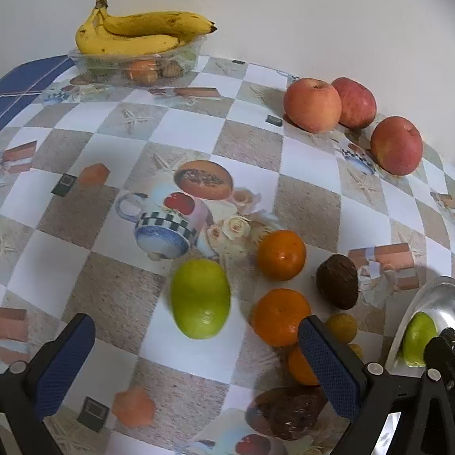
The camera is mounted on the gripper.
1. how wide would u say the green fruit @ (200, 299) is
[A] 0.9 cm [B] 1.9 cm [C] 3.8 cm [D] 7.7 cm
[C] 3.8 cm
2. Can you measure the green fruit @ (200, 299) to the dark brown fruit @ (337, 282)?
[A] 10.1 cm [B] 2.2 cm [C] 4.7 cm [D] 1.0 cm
[A] 10.1 cm
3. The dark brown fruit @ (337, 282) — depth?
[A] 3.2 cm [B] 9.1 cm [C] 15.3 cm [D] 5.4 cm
[C] 15.3 cm
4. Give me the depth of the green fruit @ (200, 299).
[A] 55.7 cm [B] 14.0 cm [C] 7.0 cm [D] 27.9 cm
[B] 14.0 cm
